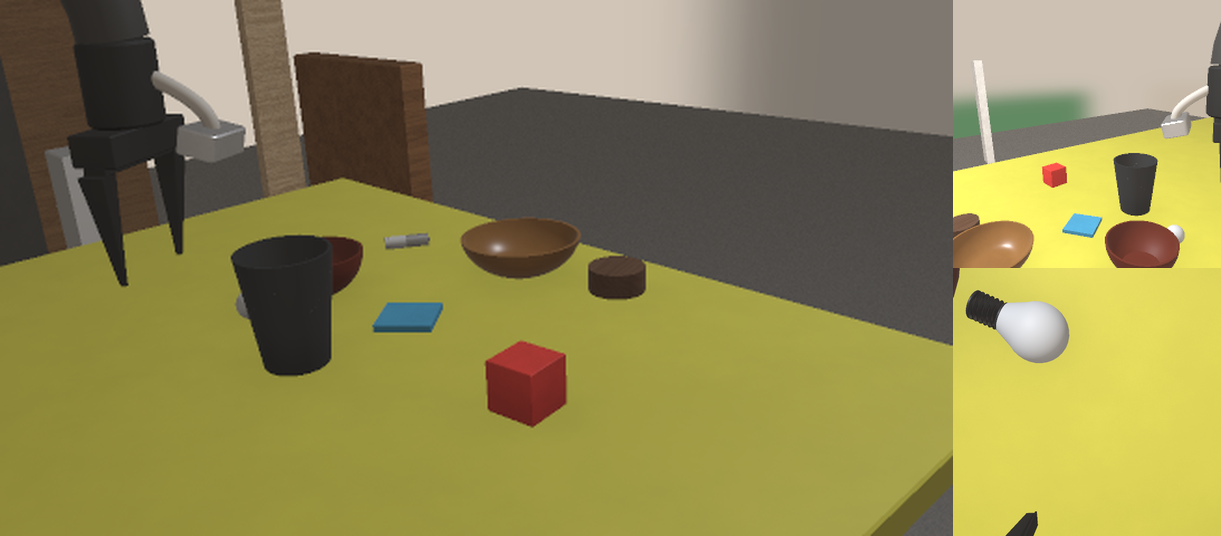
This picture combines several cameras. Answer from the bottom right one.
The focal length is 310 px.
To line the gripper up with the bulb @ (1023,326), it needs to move 51 mm left.
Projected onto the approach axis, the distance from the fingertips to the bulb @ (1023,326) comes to 36 mm.
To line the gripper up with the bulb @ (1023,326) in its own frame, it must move 69 mm up.
